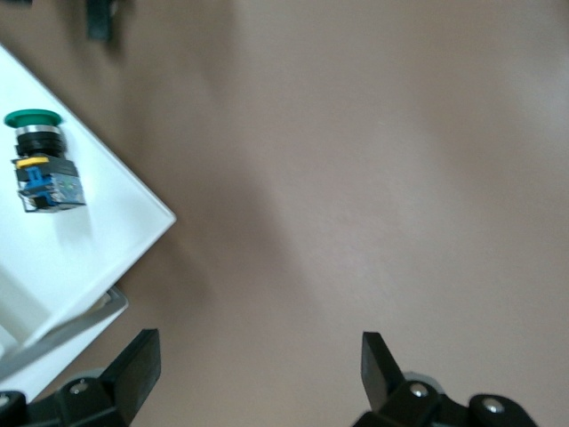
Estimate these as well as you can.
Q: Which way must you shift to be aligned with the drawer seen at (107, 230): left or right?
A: Looks like left.
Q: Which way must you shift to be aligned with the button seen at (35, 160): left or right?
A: Looks like left.
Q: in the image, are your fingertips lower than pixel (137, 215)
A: Yes.
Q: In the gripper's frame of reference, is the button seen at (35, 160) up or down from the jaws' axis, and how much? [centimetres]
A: Move the gripper 8.9 centimetres up.
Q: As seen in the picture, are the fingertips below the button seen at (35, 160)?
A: Yes.
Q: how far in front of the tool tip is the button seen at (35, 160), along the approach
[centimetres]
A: Approximately 10.5 centimetres.
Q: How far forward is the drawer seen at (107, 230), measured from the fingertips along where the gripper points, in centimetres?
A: Something like 14.2 centimetres.
